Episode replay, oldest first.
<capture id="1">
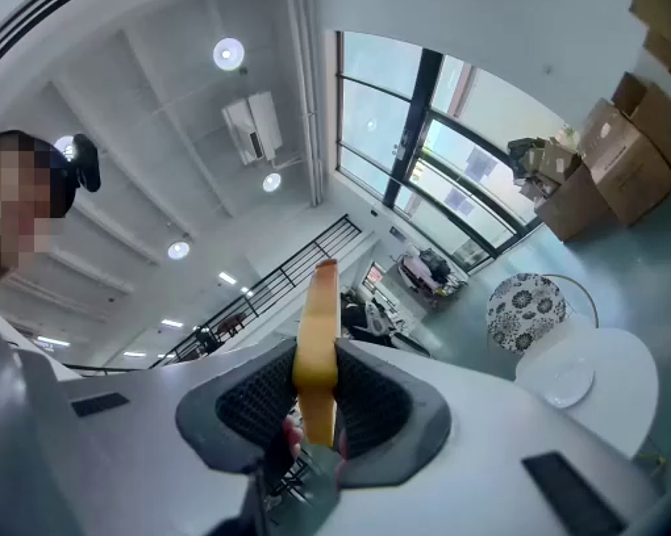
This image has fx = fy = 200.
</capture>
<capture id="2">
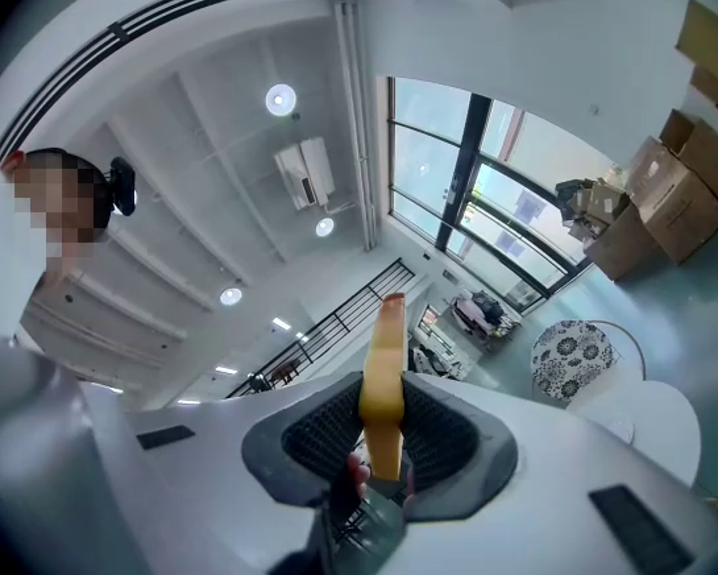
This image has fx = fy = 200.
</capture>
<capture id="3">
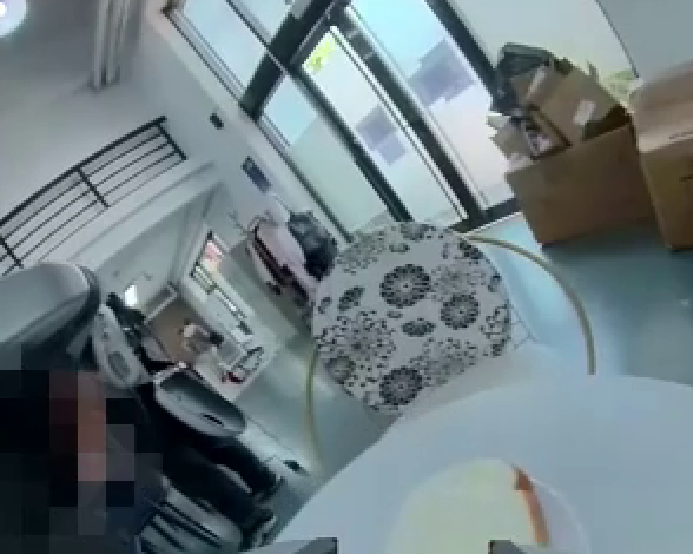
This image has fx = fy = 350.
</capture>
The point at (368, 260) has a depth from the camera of 0.73 metres.
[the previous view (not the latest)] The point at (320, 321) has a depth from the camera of 5.49 metres.
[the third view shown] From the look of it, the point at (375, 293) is 0.72 metres from the camera.
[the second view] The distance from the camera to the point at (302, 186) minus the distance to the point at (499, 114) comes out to 1.79 metres.
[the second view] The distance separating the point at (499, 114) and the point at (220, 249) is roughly 6.32 metres.
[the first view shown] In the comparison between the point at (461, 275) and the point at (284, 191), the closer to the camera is the point at (461, 275).
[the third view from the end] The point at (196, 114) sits 2.75 metres from the camera.
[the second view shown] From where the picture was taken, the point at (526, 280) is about 3.01 metres away.
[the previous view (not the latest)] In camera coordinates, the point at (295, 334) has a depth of 6.66 metres.
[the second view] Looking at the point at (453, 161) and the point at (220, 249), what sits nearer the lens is the point at (453, 161).
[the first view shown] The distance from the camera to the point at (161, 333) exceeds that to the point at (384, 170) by 2.01 metres.
